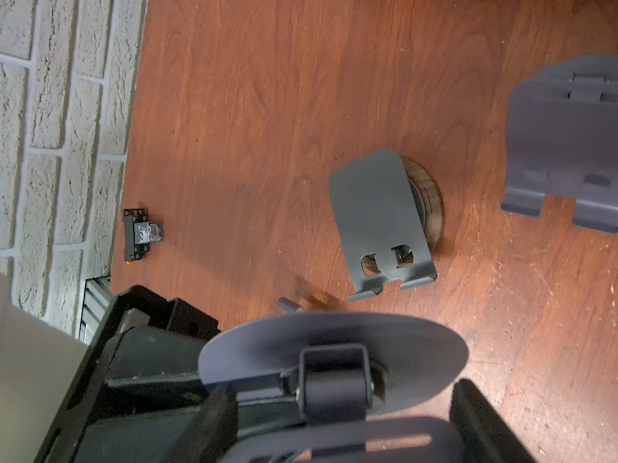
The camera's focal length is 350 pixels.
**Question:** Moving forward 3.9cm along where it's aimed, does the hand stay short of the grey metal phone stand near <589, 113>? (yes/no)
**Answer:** yes

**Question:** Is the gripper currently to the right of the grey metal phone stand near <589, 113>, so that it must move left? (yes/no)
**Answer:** no

